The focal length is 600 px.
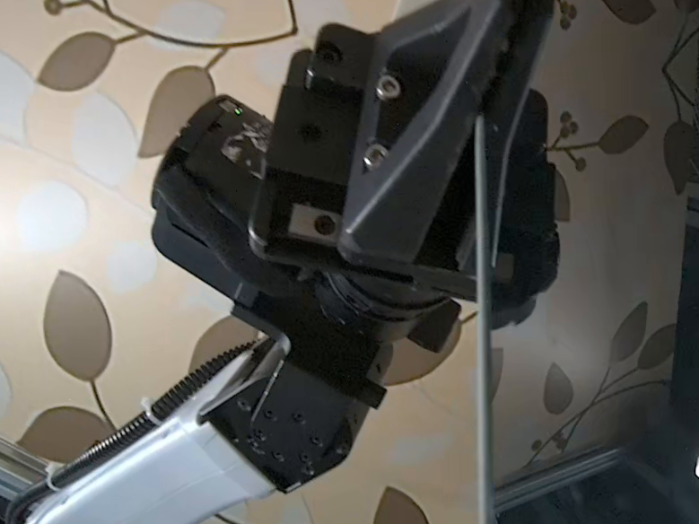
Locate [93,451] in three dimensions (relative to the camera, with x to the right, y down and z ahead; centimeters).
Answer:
(-13.7, 10.1, 39.8)

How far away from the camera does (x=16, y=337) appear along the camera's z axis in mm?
765

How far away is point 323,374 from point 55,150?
20.86 inches

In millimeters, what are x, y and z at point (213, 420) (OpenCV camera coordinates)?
(-61, 72, 324)

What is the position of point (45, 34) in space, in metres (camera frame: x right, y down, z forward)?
(-0.280, -0.208, 0.695)

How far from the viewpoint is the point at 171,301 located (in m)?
0.733

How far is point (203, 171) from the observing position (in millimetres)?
275

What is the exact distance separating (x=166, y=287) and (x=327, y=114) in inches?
21.55

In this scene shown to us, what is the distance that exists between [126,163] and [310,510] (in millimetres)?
412

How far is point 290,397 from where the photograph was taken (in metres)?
0.294

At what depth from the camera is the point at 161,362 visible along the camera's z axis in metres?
0.752

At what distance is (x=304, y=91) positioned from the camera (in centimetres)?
22.2

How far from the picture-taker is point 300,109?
0.723 feet

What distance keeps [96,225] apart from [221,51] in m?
0.216

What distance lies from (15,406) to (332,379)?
1.990 ft

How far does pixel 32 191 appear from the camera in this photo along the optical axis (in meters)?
0.729

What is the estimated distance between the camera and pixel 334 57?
0.722 ft

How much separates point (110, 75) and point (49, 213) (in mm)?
149
